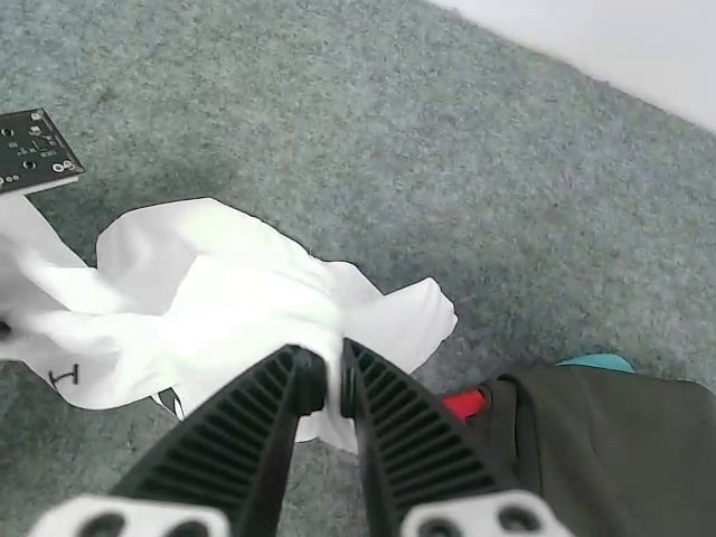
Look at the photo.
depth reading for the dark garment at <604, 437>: 11 in
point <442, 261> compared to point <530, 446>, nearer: point <530, 446>
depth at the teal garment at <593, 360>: 13 in
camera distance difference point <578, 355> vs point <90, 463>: 3 in
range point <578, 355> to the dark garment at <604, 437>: 4 in
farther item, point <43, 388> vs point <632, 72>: point <632, 72>
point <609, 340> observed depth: 15 in
